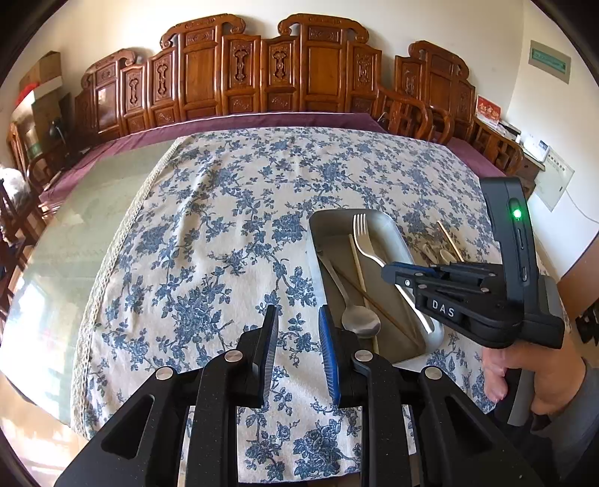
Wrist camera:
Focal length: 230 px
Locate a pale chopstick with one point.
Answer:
357,262
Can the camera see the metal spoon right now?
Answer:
yes
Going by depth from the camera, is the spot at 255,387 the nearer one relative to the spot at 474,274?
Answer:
yes
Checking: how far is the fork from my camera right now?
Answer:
317 mm
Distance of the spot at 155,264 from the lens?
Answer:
298 mm
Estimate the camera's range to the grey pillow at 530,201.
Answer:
not in view
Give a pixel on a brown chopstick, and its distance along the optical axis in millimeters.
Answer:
374,304, 278 mm
